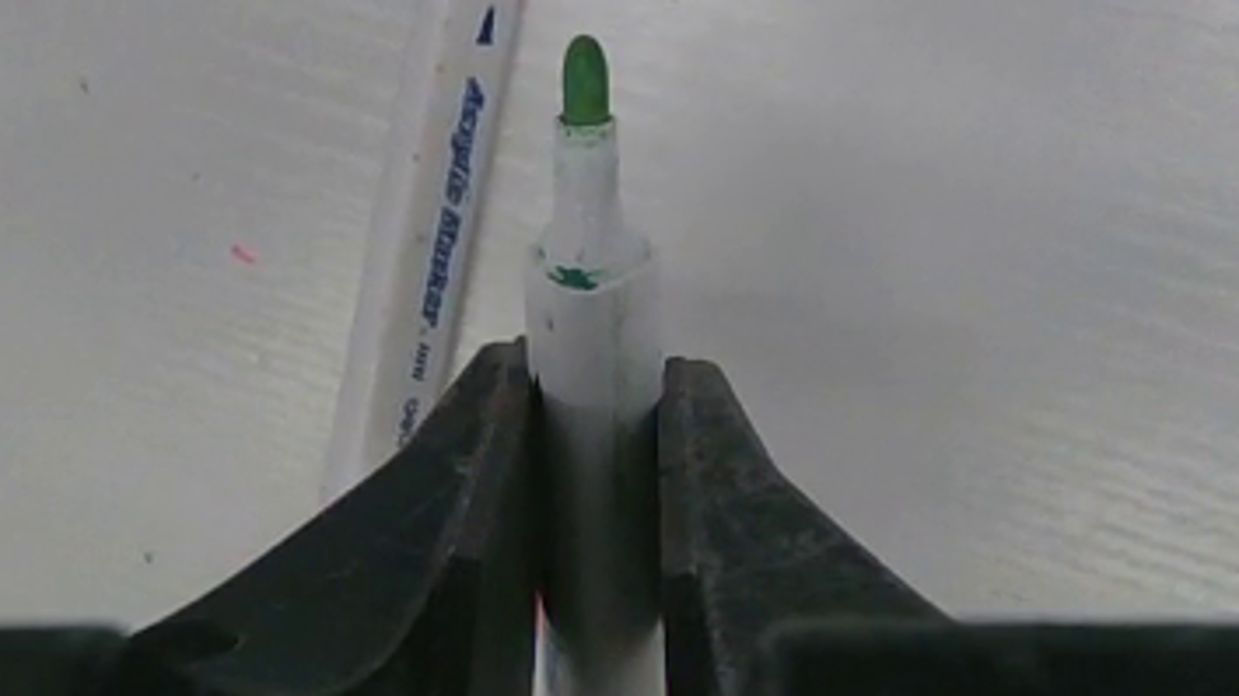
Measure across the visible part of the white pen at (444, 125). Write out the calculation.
Physical size ≈ 1.3 cm
Opposite edges: (394, 115), (494, 135)
Size in pixels = √((494 − 394)² + (135 − 115)²) = 102 px
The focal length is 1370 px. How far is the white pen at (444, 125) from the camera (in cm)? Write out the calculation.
Distance = focal length × physical size ÷ size in pixels = 1370 × 1.3 ÷ 102 = 17.5 cm
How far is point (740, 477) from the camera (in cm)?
10.5
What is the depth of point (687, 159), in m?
0.17
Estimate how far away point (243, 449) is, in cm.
19.3
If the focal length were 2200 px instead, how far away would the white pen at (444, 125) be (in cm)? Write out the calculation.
Distance = focal length × physical size ÷ size in pixels = 2200 × 1.3 ÷ 102 = 28.0 cm
